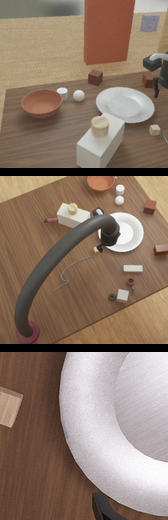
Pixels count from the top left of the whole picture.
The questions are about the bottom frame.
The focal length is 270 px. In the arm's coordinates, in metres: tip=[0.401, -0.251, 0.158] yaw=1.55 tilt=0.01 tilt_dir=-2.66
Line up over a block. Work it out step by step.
Block: pixel (4, 406)
Where the gripper would land: (39, 454)
Offset right in the image ≈ -0.023 m
Offset up in the image ≈ 0.047 m
Image right, in the arm's axes = (cos(yaw), sin(yaw)) = (cos(1.55), sin(1.55)) = (0.021, 1.000)
Image up, in the arm's axes = (-sin(yaw), cos(yaw)) = (-1.000, 0.021)
Move = offset right · image right + offset up · image up = -0.023 · (0.021, 1.000) + 0.047 · (-1.000, 0.021) = (-0.047, -0.022) m
Goal = tip + move = (0.401, -0.251) + (-0.047, -0.022) = (0.354, -0.273) m
Length of the move = √((-0.047)² + (-0.022)²) = 0.052 m
Already lined up (within 0.02 m)? 0.052 ≥ 0.02, so no
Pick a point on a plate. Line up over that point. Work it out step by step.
Plate: pixel (135, 426)
Where the gripper would land: (39, 454)
Offset right in the image ≈ 0.082 m
Offset up in the image ≈ 0.024 m
Image right, in the arm's axes = (cos(yaw), sin(yaw)) = (cos(1.55), sin(1.55)) = (0.021, 1.000)
Image up, in the arm's axes = (-sin(yaw), cos(yaw)) = (-1.000, 0.021)
Move = offset right · image right + offset up · image up = 0.082 · (0.021, 1.000) + 0.024 · (-1.000, 0.021) = (-0.022, 0.083) m
Goal = tip + move = (0.401, -0.251) + (-0.022, 0.083) = (0.379, -0.168) m
Length of the move = √((-0.022)² + 0.083²) = 0.086 m
Already lined up (within 0.02 m)? 0.086 ≥ 0.02, so no
